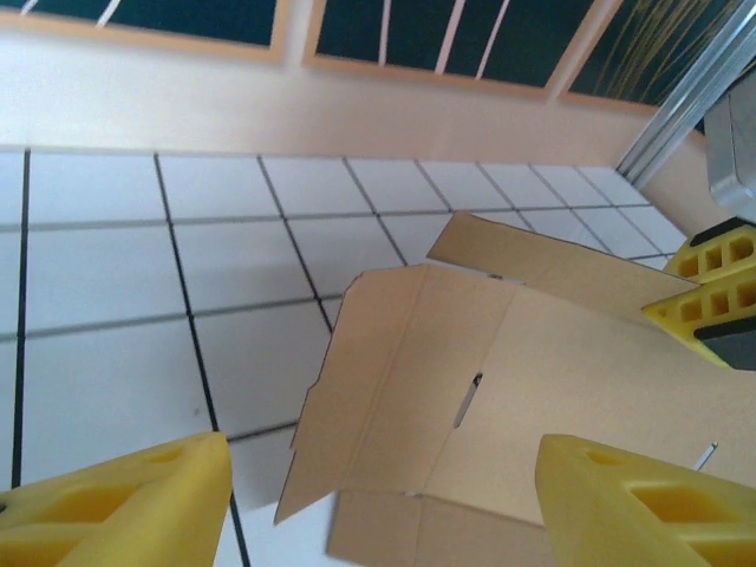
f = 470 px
Along the tool axis, the cardboard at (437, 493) sits beyond the tool tip by 13.8 cm.
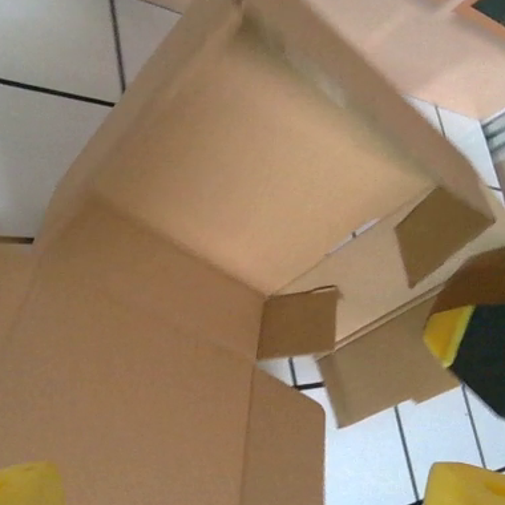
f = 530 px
Along the tool axis, the box at (96, 350) sits beyond the tool tip by 16.5 cm.
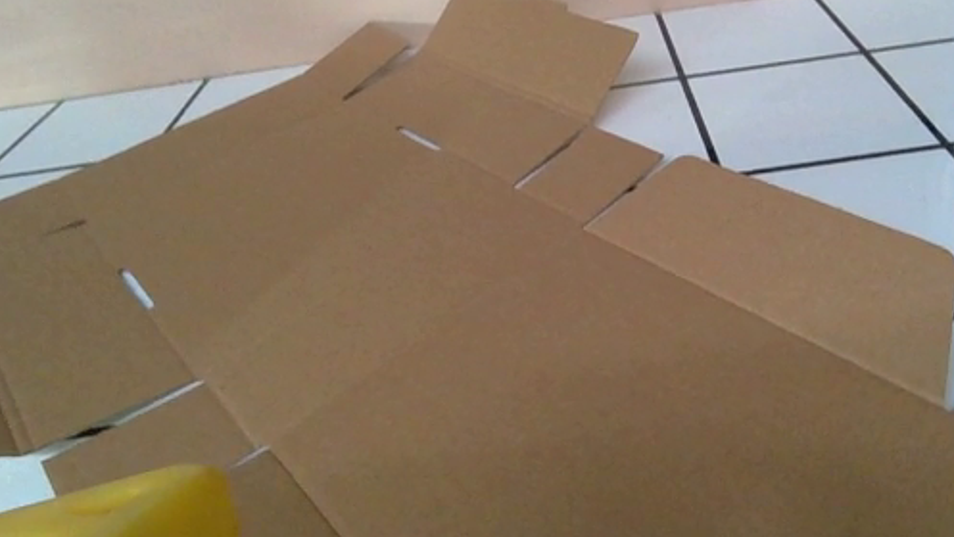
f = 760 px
Along the tool axis, the cardboard at (590, 415) sits beyond the tool tip by 11.7 cm.
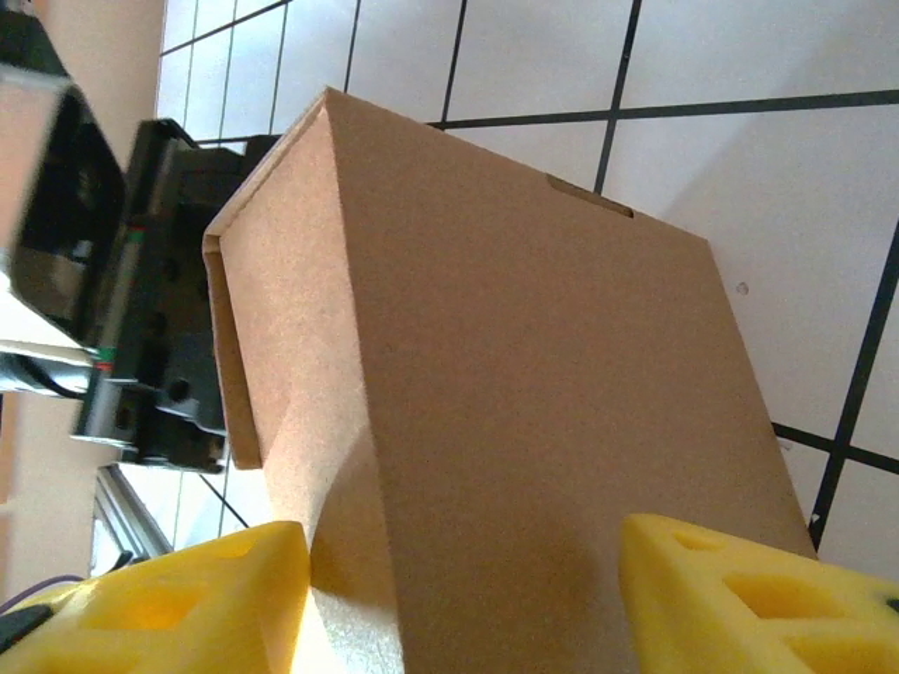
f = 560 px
Along the tool axis, the cardboard at (482, 364) sits beyond the tool tip by 2.5 cm.
